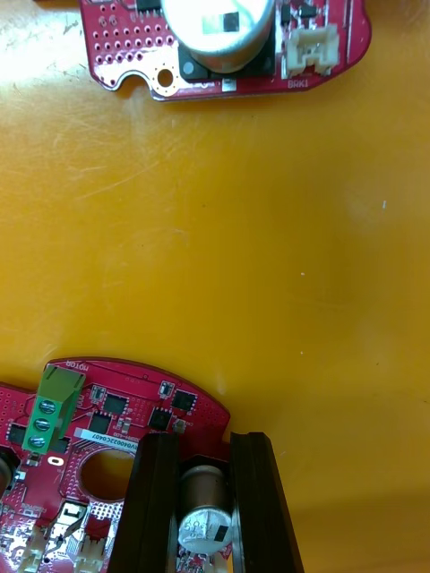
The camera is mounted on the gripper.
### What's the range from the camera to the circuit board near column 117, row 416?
10.0 centimetres

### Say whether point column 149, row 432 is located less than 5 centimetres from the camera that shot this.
no

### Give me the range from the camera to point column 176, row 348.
9.8 centimetres

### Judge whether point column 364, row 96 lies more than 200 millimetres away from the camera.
no

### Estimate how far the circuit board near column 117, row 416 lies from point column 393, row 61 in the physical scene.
11.1 centimetres

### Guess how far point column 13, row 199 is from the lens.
8.2 centimetres

